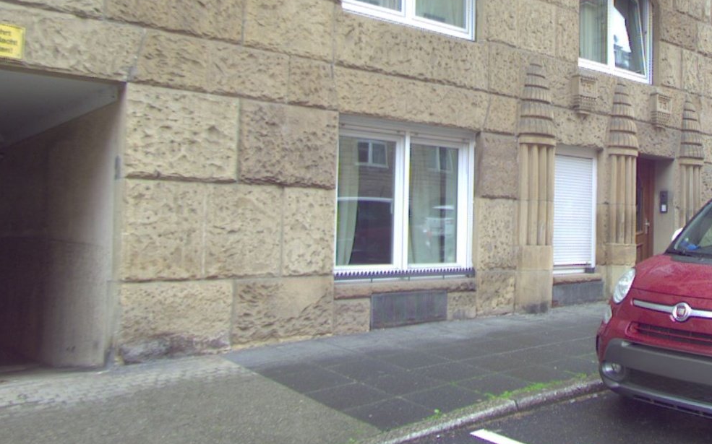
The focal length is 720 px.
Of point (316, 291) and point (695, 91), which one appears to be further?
point (695, 91)

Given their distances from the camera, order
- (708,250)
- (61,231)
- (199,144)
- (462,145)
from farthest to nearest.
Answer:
(462,145) > (61,231) > (199,144) > (708,250)

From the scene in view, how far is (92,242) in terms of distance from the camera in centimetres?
693

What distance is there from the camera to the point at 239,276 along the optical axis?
268 inches

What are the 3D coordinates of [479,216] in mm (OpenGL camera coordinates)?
(1496, 62, -8525)

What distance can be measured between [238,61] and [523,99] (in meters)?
3.82

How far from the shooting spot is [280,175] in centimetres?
696

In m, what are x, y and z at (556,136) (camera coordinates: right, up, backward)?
(2.58, 1.06, -8.99)

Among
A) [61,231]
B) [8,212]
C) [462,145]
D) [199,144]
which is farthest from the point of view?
[8,212]

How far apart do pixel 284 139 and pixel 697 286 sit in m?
4.04

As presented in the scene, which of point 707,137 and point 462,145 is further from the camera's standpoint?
point 707,137

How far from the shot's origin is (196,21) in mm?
6503

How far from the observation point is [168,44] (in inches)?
250

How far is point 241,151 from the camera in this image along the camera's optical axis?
6762mm

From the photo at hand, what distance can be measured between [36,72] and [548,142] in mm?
5705

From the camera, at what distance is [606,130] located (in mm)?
9829

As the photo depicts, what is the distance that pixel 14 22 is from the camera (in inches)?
225

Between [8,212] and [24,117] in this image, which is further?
[8,212]

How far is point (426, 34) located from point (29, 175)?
5133mm

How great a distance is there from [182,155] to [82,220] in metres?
1.49

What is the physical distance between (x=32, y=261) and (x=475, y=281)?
5.24 m

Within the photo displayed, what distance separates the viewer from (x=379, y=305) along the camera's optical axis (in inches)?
308

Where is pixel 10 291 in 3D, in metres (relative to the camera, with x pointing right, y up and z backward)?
(-4.45, -0.86, -9.98)
